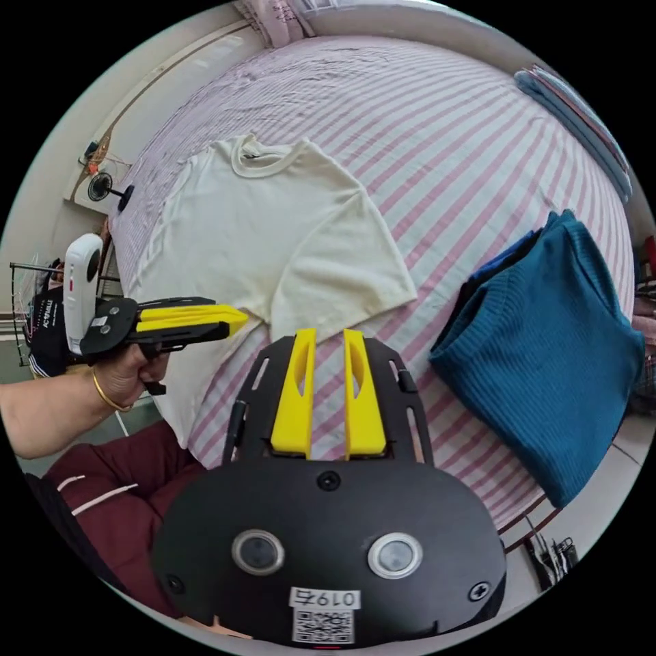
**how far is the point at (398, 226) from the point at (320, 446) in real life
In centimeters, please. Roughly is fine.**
Straight line: 32 cm.

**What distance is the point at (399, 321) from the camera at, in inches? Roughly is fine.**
About 9 in.

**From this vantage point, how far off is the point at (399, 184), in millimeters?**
218 mm.

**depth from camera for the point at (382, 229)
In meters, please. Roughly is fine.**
Depth: 0.22 m.

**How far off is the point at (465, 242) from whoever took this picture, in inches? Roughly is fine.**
8 in from the camera.

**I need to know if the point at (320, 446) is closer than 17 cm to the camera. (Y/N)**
N

